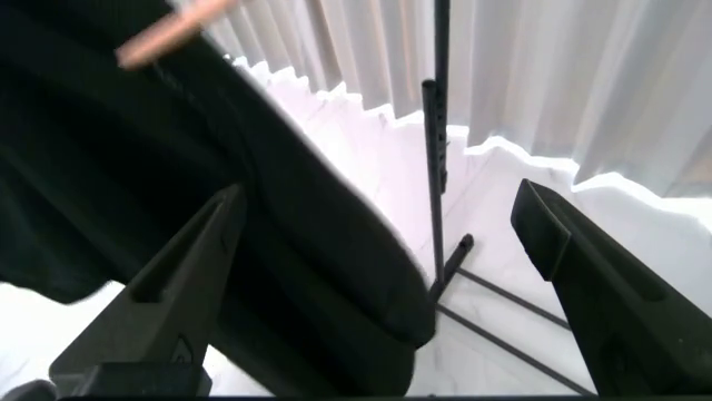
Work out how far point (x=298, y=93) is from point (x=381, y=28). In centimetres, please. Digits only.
68.6
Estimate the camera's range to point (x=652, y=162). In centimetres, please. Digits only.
108.8
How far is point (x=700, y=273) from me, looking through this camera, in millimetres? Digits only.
995
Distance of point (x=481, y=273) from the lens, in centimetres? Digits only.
113.0
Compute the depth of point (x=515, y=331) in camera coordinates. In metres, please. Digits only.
1.009
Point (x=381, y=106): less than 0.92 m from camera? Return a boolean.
false
